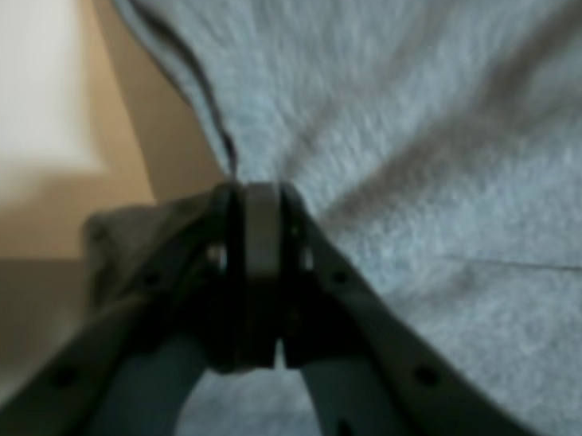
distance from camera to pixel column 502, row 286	0.180 m
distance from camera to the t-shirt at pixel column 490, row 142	0.167 m
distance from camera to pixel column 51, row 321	0.151 m
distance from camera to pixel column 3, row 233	0.146 m
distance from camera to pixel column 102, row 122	0.145 m
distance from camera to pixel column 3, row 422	0.051 m
